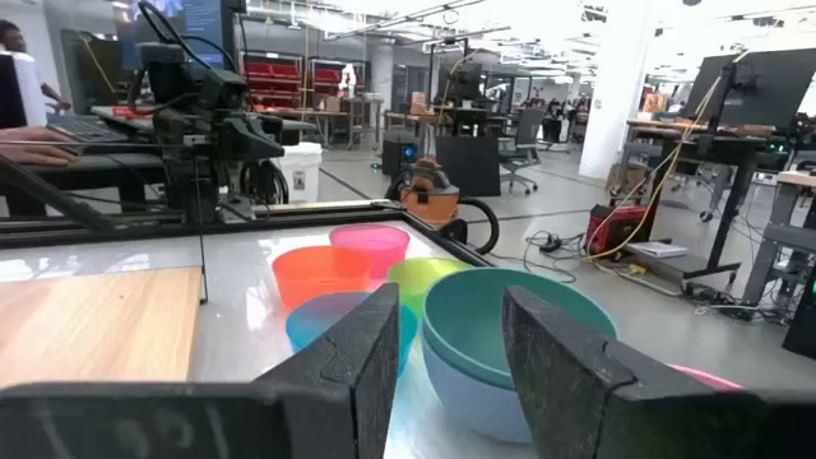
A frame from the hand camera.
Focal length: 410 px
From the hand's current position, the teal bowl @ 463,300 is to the right.
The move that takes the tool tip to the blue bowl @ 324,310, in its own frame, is 10.8 cm to the left, 18.9 cm down and 30.5 cm forward.
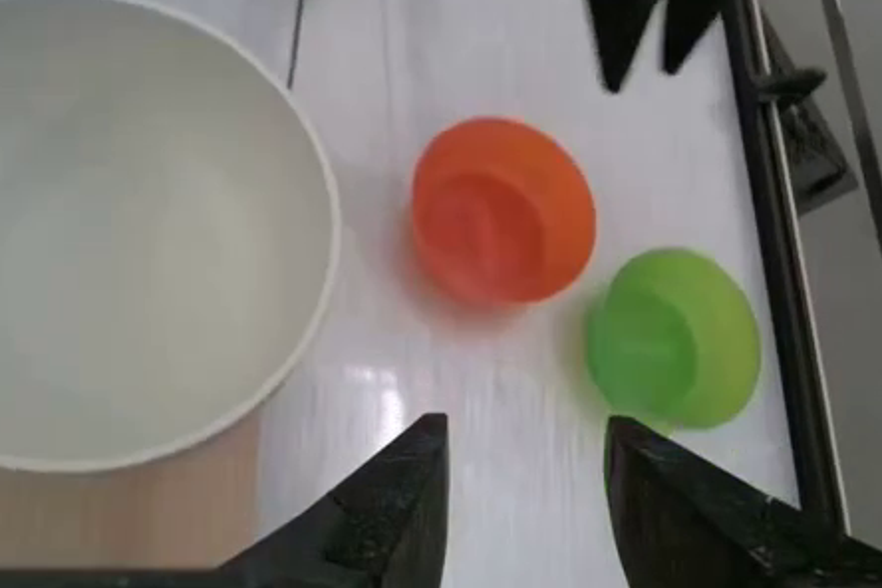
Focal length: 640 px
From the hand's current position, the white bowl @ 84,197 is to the left.
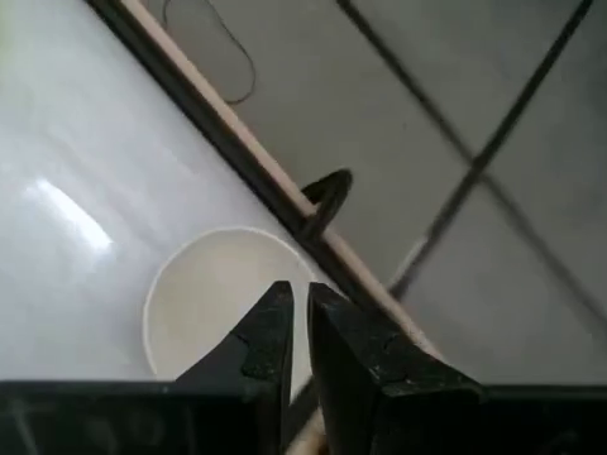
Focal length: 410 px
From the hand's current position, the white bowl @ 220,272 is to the left.
